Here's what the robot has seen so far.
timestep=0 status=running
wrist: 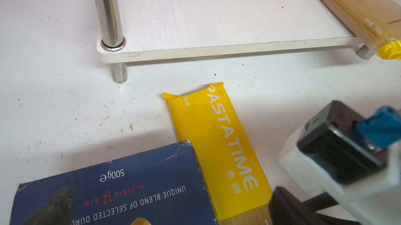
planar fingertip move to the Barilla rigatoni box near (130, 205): Left 29 millimetres and down 52 millimetres
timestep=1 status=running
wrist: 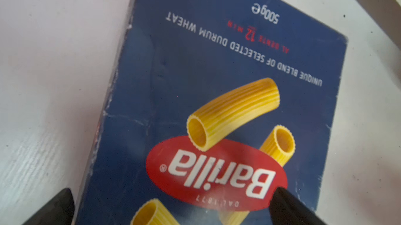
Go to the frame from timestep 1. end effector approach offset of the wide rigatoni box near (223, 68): 37 millimetres
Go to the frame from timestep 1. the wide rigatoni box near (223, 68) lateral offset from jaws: Right 29 millimetres
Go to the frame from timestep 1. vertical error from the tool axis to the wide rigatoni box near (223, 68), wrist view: Up 49 millimetres
